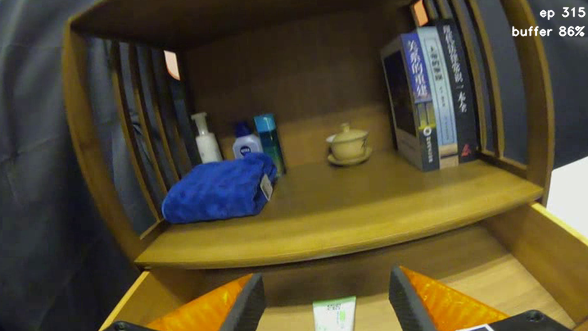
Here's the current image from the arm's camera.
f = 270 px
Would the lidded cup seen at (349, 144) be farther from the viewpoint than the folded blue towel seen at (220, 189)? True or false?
True
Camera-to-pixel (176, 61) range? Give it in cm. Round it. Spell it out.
Fifty-six centimetres
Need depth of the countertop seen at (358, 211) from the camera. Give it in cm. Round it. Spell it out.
Thirty-three centimetres
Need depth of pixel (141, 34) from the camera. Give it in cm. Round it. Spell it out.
Thirty-eight centimetres
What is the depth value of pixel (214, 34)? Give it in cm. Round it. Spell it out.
Fifty-two centimetres
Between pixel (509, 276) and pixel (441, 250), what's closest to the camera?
Pixel (509, 276)
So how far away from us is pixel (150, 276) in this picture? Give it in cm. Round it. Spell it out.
Thirty-one centimetres
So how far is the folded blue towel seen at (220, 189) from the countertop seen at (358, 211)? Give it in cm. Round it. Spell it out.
Twenty-one centimetres
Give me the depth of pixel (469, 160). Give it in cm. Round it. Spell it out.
Thirty-nine centimetres
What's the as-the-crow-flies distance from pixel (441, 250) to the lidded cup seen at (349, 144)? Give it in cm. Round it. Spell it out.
Twenty-eight centimetres
